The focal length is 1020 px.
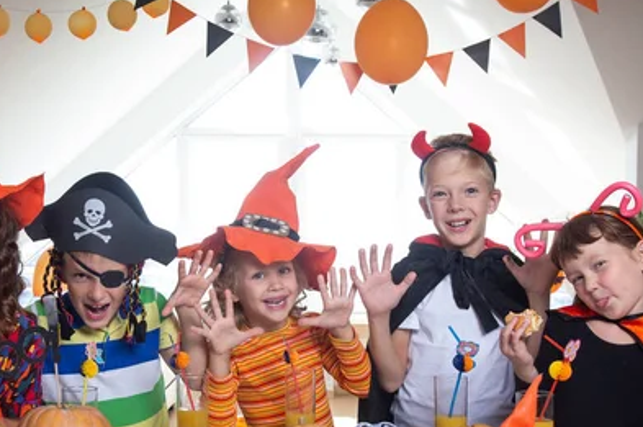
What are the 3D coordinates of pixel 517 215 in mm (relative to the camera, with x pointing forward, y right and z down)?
(10528, 1990, 20)

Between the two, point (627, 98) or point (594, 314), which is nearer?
point (594, 314)

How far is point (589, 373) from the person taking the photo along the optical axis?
7.45ft

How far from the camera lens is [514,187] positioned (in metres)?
10.3

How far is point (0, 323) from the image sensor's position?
6.45 ft

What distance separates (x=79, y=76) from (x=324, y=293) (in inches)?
215

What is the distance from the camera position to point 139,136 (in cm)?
1003

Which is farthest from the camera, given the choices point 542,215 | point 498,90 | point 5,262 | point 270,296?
point 542,215

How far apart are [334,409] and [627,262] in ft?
20.2

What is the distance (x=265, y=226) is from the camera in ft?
8.72

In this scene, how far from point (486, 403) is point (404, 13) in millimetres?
2292

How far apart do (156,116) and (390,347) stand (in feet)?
25.4

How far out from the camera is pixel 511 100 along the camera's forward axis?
867 cm

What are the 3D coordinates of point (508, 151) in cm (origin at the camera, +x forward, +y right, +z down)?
(989, 177, -59)

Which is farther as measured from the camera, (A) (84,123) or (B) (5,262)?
(A) (84,123)

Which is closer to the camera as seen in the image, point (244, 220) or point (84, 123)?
point (244, 220)

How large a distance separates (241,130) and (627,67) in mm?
5114

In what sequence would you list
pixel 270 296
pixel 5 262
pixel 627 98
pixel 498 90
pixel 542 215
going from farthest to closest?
pixel 542 215
pixel 498 90
pixel 627 98
pixel 270 296
pixel 5 262

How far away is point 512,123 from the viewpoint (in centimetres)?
919

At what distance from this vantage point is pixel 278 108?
35.0 feet

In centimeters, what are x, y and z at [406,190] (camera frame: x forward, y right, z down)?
(1067, 88, -24)

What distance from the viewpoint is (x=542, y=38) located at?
6.85 m

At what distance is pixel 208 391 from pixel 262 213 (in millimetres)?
521
